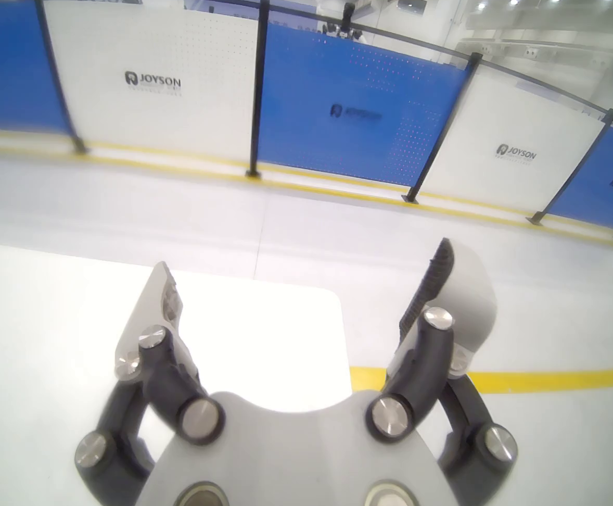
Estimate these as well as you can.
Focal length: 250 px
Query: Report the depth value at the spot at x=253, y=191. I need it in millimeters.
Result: 1850
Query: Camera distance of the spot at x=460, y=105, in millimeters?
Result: 1766
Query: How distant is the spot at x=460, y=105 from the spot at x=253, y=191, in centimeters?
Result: 166.1
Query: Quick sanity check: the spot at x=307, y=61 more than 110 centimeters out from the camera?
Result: Yes.
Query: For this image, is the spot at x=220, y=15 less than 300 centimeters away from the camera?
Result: Yes.
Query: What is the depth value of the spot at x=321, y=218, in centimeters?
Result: 174.4
